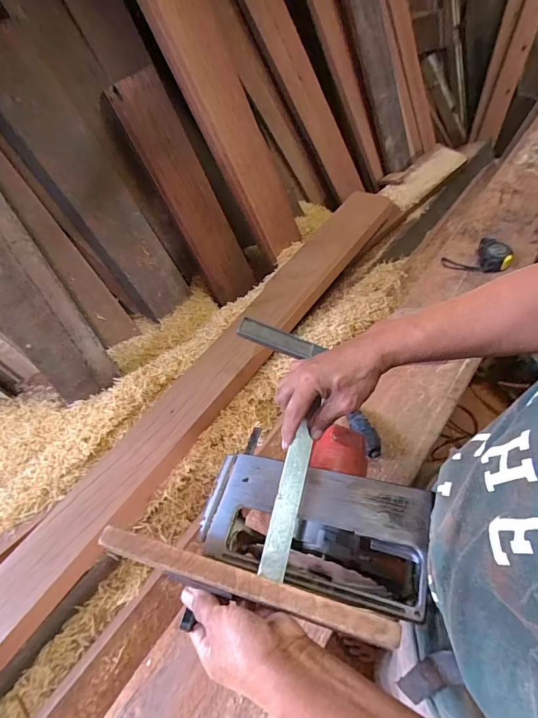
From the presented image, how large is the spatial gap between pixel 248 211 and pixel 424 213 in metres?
0.62

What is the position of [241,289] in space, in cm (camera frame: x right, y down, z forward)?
(-9.1, -22.7, 127.4)

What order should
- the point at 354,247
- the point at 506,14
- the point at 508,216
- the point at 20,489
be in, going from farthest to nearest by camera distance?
the point at 506,14
the point at 354,247
the point at 508,216
the point at 20,489

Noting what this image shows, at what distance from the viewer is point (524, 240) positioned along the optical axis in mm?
976

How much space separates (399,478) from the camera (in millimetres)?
677

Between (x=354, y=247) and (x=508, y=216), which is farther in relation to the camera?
(x=354, y=247)

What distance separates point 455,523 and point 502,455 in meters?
0.08

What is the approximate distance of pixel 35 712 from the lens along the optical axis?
2.250 feet

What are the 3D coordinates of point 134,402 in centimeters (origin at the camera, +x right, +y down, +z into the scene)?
(-33.3, 10.8, 96.8)

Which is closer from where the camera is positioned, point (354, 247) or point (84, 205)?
point (84, 205)

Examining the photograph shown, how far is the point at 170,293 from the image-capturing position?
3.799 ft

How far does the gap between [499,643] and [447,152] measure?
62.50 inches

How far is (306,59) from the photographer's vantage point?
1.28 m

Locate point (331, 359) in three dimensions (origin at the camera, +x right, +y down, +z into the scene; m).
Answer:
(0.074, 0.000, 0.465)

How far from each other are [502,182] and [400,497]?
42.07 inches

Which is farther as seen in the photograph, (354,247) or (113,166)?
(354,247)

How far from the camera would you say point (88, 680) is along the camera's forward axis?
0.67 meters

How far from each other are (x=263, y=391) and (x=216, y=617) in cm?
62.0

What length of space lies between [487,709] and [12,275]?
3.182ft

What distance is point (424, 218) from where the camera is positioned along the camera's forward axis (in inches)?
53.01

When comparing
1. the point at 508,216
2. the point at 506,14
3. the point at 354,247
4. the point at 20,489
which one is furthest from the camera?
the point at 506,14

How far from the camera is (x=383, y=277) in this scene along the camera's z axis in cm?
119.7

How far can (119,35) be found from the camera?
873 millimetres
